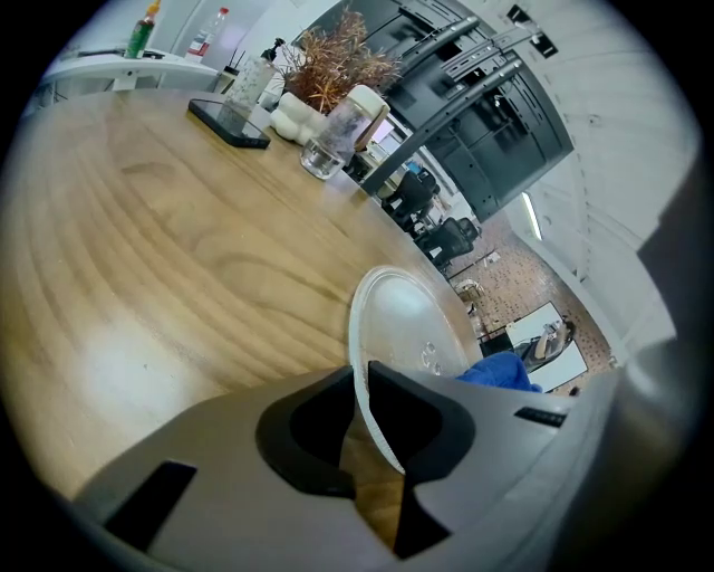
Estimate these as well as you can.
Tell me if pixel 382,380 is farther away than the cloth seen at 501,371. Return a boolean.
false
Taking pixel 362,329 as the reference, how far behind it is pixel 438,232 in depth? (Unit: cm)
197.8cm
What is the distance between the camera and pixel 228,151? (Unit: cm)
13.2cm
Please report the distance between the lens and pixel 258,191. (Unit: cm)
13.9cm
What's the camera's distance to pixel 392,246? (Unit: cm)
32.3cm
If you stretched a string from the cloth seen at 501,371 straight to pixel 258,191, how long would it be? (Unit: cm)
37.2cm
